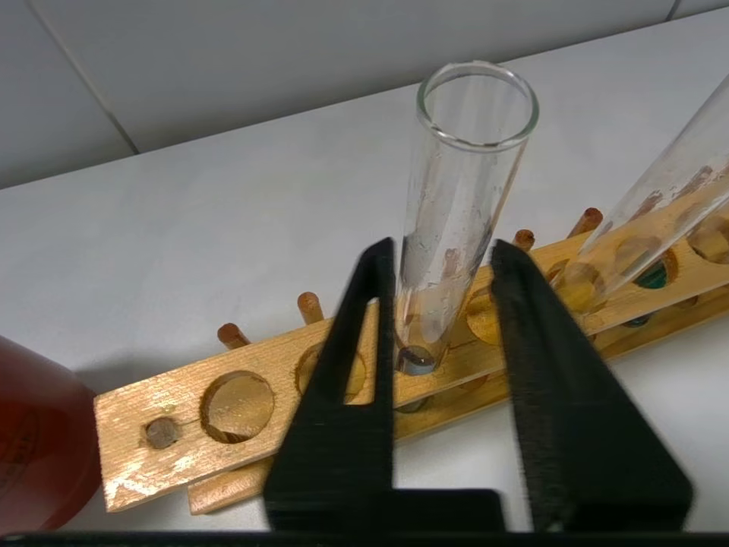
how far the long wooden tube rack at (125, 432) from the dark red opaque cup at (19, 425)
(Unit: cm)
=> about 5.0 cm
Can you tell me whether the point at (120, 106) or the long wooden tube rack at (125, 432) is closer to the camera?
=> the long wooden tube rack at (125, 432)
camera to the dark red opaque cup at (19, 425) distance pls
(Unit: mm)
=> about 173 mm
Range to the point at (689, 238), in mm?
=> about 168 mm
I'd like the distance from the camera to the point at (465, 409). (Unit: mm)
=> about 218 mm
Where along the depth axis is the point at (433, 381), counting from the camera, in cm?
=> about 15.2 cm
